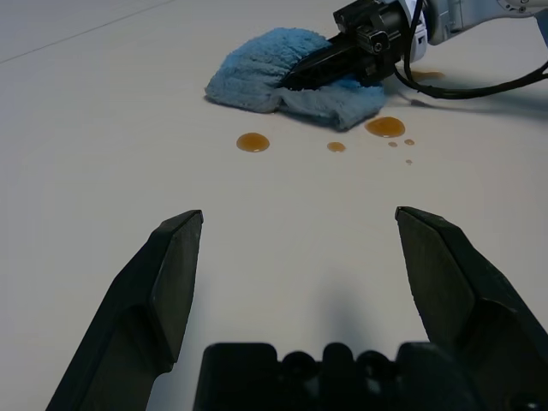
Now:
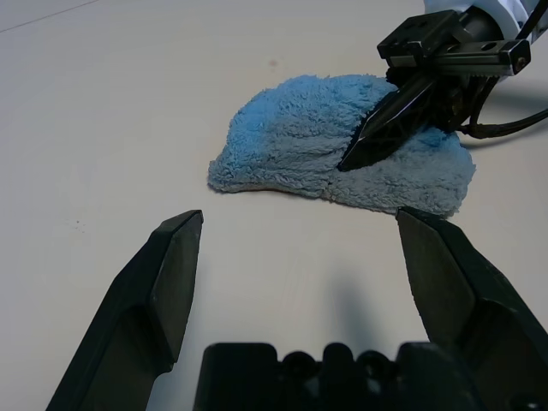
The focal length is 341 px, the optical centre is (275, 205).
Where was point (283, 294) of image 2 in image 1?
[278, 296]
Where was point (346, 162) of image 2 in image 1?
moved
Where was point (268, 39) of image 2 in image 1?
hidden
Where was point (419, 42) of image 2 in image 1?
moved
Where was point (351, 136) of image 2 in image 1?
moved
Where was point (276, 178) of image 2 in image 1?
moved
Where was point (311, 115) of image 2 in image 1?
moved
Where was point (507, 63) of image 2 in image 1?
moved
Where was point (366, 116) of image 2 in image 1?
moved
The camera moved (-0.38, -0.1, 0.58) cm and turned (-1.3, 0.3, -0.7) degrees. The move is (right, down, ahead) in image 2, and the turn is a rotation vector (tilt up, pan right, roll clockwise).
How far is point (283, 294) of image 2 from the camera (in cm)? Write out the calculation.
Same point in image 1: (278, 296)
Lens distortion: small
Without the rotation = (278, 296) rotated by (1.3, -0.3, 0.7) degrees = (275, 288)
Disparity in x = 275 - 283 = -8 px, too small to triangulate
Depth by eye ≈ 16.4 cm
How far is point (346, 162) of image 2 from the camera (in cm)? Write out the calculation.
Same point in image 1: it moved, so can't triangulate
Depth by eye ≈ 19.9 cm
